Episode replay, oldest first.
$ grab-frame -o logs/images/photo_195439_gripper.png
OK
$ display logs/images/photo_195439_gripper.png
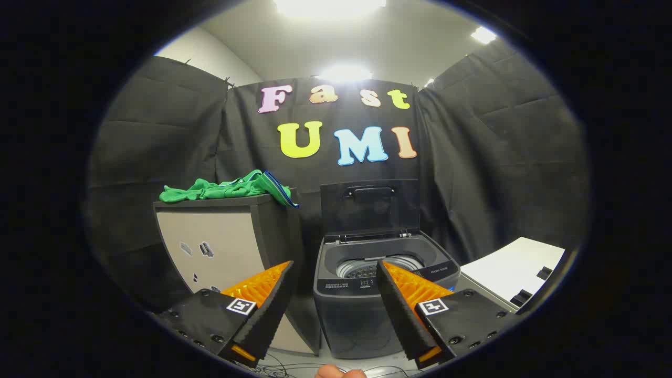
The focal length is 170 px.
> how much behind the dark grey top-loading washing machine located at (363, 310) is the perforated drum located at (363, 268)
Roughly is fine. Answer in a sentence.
From the camera, the perforated drum located at (363, 268) is more distant than the dark grey top-loading washing machine located at (363, 310) by 251 mm.
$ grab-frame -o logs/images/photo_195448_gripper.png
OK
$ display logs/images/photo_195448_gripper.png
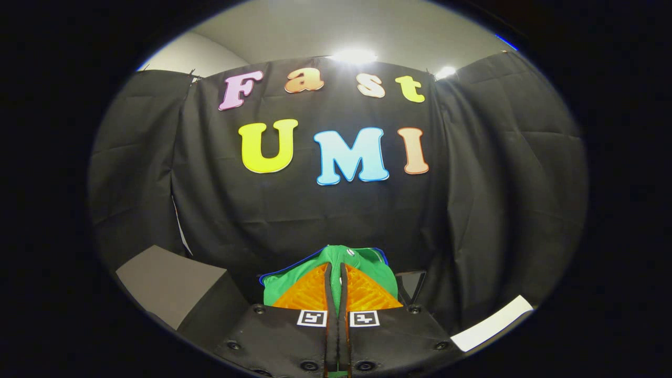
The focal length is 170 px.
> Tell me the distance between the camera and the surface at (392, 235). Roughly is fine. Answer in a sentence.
The estimated depth of the surface at (392, 235) from the camera is 884 mm.
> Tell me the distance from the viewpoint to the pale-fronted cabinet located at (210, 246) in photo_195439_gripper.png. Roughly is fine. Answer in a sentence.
The camera's distance to the pale-fronted cabinet located at (210, 246) in photo_195439_gripper.png comes out to 306 mm.
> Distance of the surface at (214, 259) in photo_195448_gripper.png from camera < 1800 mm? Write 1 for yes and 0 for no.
1
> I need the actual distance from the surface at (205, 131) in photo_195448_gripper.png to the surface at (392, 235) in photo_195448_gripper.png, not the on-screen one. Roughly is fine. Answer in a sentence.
The surface at (205, 131) in photo_195448_gripper.png and the surface at (392, 235) in photo_195448_gripper.png sit about 1253 mm from each other.
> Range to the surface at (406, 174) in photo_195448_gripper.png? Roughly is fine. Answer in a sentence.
The camera sees the surface at (406, 174) in photo_195448_gripper.png at a depth of 856 mm.
